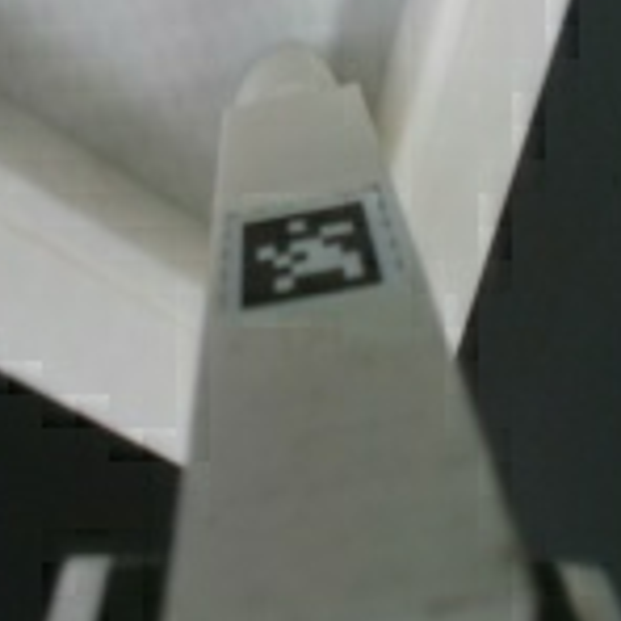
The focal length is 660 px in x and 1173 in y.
<question>What's the z-distance of the surface at [371, 102] from the camera? Tell me briefly.</question>
<answer>Somewhere near 0.176 m.</answer>
<question>Need the closer of the surface at [35, 614] and the surface at [102, 316] to the camera. Tell me briefly.</question>
<answer>The surface at [102, 316] is in front.</answer>
<question>how far between the surface at [102, 316] and the surface at [35, 614]
Tell me briefly.</question>
<answer>My estimate is 0.080 m.</answer>
<question>Work out how far the surface at [350, 2] is from the camera's viewpoint. Tell me briefly.</question>
<answer>About 0.170 m.</answer>
